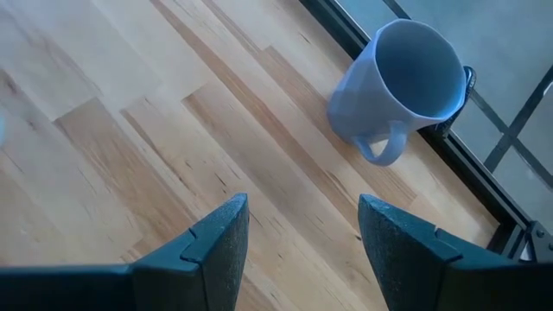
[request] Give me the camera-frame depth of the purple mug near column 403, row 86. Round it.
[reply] 0.27 meters
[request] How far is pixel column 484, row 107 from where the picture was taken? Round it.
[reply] 1.67 meters
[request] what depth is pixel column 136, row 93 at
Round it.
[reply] 0.25 meters
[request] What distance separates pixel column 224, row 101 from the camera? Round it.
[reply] 0.27 meters
